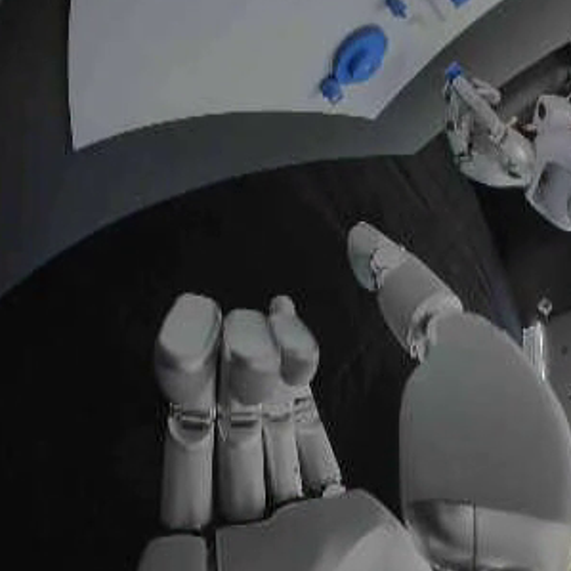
Operator: Could you figure out which of pixel (x=562, y=356) and pixel (x=310, y=113) is farther away?
Robot: pixel (x=562, y=356)
Operator: Could you figure out which of pixel (x=426, y=92) and pixel (x=564, y=293) is farther away?
Robot: pixel (x=564, y=293)
Operator: Could you figure out which of pixel (x=545, y=235) and pixel (x=329, y=86) is farther away?
Robot: pixel (x=545, y=235)
Operator: Tell me the distance between the camera and pixel (x=327, y=65). Roughly is fine.
Robot: 23 centimetres
Operator: How far off is pixel (x=327, y=65) from pixel (x=545, y=235)? Roughly is fine.
Robot: 332 centimetres
Operator: what's the real distance pixel (x=562, y=356) to pixel (x=426, y=92)
Roughly is fine.
Robot: 328 centimetres
